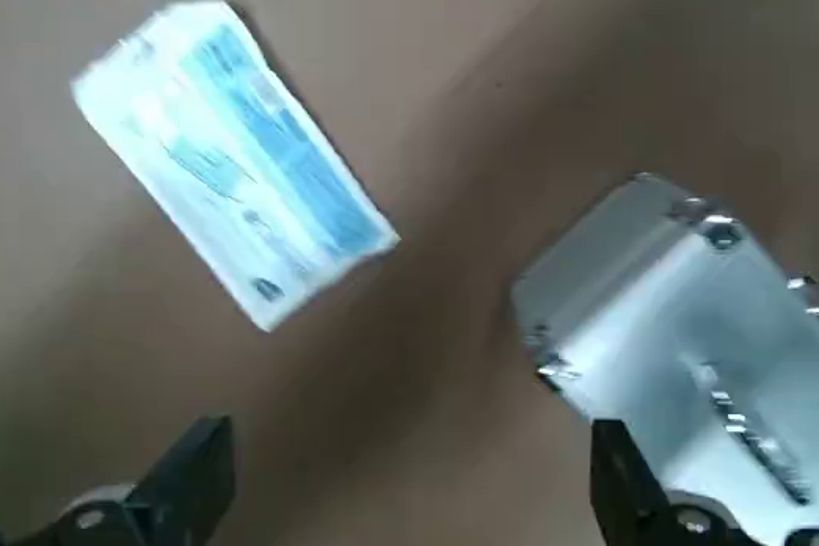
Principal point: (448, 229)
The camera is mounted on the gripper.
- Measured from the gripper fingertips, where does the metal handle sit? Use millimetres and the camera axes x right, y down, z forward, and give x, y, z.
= (202, 77, 247)
